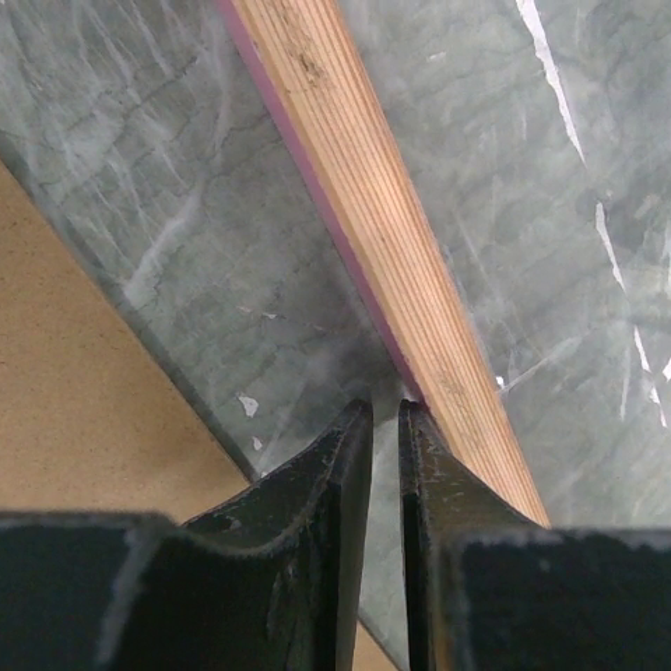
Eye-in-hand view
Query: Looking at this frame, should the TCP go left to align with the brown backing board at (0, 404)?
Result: Yes
